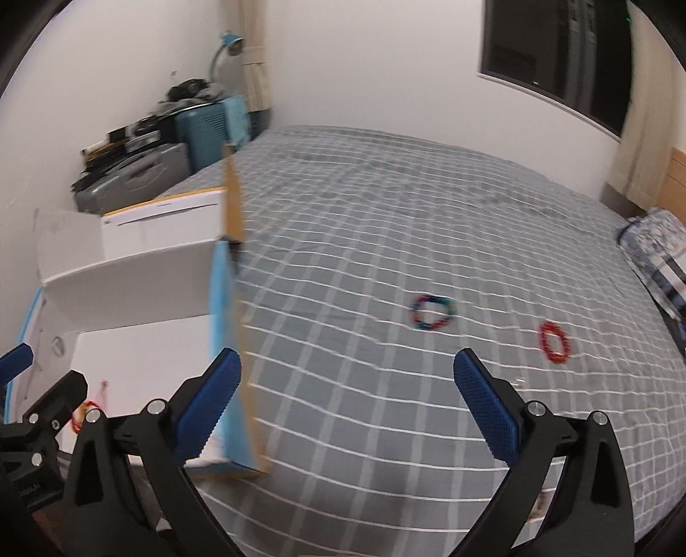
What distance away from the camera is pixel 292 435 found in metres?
0.233

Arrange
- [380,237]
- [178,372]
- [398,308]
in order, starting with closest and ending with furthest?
[178,372] < [398,308] < [380,237]

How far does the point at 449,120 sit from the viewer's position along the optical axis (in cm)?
92.8

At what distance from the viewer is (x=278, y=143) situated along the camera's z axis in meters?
0.966

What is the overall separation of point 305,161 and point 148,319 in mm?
772

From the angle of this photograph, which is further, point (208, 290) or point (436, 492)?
point (208, 290)

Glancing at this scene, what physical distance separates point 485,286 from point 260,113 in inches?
50.87

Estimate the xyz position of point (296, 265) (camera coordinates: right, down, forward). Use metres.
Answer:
(-0.090, -0.024, 0.439)

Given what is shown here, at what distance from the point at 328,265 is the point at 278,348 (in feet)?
0.579

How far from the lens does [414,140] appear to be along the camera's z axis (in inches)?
39.23

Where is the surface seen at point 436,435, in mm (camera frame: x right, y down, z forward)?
(93, 169, 240)

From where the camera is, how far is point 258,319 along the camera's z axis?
342 mm

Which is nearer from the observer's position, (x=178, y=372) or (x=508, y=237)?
(x=178, y=372)

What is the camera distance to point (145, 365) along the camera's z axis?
0.260m

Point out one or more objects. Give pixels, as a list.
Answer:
- multicoloured bead ring (432,312)
- smaller red bead ring (554,337)

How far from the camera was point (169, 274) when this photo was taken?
10.73 inches

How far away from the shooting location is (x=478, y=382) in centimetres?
8.6

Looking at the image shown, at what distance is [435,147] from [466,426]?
1048mm
